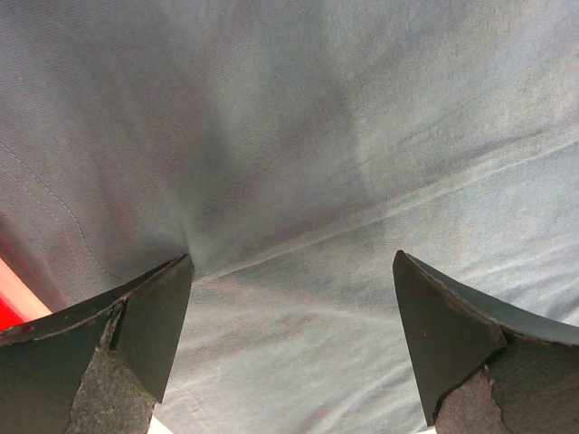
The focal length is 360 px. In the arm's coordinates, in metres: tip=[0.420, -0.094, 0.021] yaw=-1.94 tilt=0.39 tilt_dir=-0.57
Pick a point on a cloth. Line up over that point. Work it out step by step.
Cloth: pixel (288, 142)
Going straight down, the gripper lands at: (288, 244)
Error right in the picture ≈ 0.000 m
Error up in the picture ≈ 0.048 m
Picture right, in the arm's axes = (cos(yaw), sin(yaw)) = (cos(-1.94), sin(-1.94)) = (-0.361, -0.933)
Picture up, in the arm's axes = (-sin(yaw), cos(yaw)) = (0.933, -0.361)
Move = error right × picture right + error up × picture up = 0.000 × (-0.361, -0.933) + 0.048 × (0.933, -0.361) = (0.045, -0.017) m
Goal = tip + move = (0.420, -0.094) + (0.045, -0.017) = (0.465, -0.111) m
Distance to move = √(0.045² + (-0.017)²) = 0.048 m
Lined up to begin with (within 0.02 m)? 0.048 ≥ 0.02, so no
